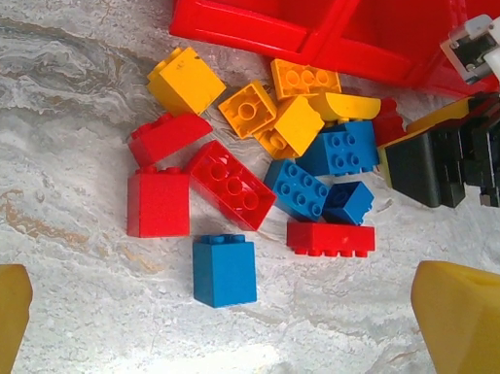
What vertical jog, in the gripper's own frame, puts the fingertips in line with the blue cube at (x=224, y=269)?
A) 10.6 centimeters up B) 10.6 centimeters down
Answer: B
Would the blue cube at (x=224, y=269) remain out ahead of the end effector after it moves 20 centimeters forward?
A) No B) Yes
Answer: A
